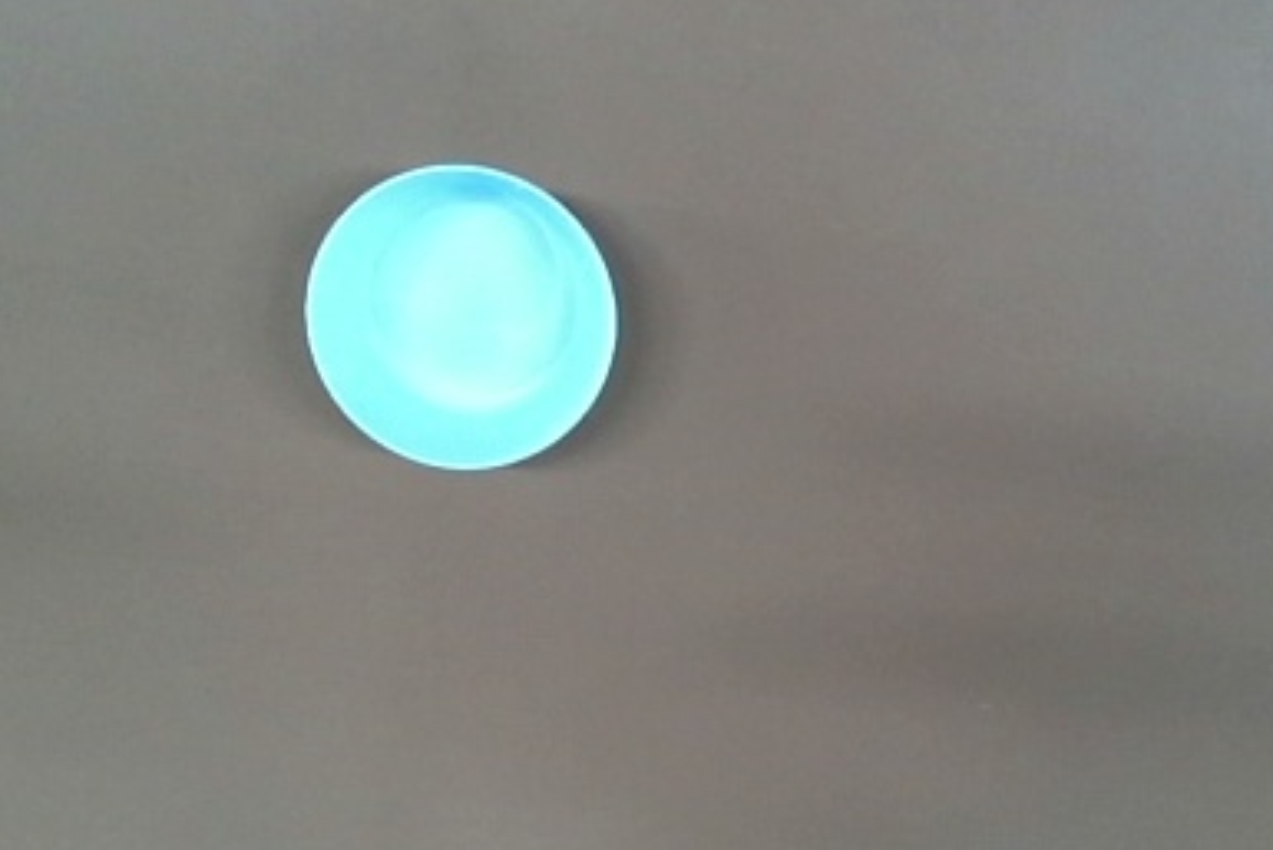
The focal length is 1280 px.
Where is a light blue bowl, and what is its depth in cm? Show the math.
Position in the image: (457, 286)
Endpoints: (352, 206), (571, 426)
Apparent size = √((571 − 352)² + (426 − 206)²) = 310 px
Physical size ≈ 12.0 cm
Distance from the camera = focal length × physical size / apparent size = 1280 × 12.0 / 310 = 49.5 cm
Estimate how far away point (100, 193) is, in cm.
51.8
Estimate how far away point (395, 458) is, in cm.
55.8
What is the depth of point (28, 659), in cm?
58.1
